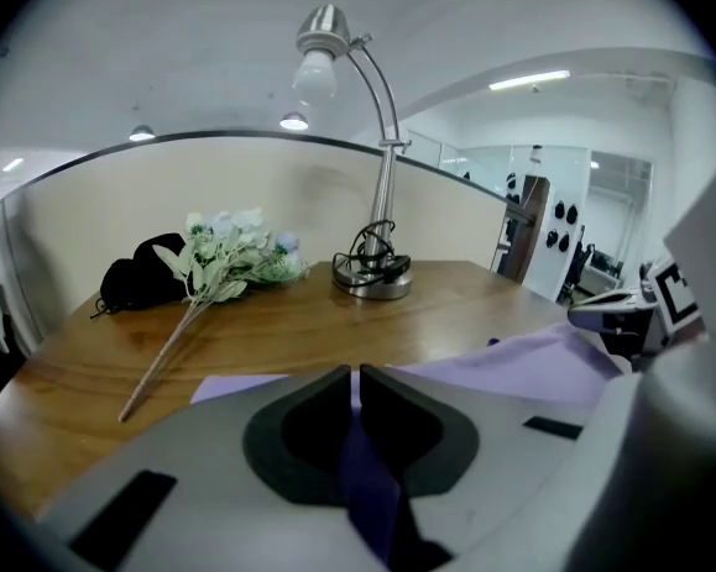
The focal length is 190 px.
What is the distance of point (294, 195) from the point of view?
1.106 ft

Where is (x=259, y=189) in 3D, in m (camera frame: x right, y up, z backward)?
(-0.190, 0.184, -0.305)

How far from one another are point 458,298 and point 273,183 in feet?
1.37

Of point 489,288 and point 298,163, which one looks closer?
point 298,163

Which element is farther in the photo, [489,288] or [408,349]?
[489,288]

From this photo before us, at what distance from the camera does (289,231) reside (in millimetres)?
363

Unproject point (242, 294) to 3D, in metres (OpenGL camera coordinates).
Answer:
(-0.170, -0.014, -0.249)

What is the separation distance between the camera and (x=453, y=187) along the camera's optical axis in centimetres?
47.6

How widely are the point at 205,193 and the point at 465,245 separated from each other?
2.432ft

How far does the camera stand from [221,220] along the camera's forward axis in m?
0.20

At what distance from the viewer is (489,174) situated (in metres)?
2.65

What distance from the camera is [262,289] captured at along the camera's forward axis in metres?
0.27

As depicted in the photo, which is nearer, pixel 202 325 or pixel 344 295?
pixel 202 325

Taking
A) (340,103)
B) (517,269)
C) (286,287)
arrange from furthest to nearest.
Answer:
(340,103), (517,269), (286,287)

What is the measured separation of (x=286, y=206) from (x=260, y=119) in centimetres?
430.2

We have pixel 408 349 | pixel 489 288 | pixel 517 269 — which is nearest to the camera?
pixel 408 349

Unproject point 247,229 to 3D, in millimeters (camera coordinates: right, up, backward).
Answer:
(-143, 73, -214)

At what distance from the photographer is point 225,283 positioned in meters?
0.21

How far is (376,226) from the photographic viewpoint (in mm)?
299

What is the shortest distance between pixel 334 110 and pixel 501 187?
3.38 meters

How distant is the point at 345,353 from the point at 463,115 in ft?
15.29

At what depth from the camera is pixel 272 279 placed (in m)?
0.25

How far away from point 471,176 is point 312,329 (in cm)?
418.2
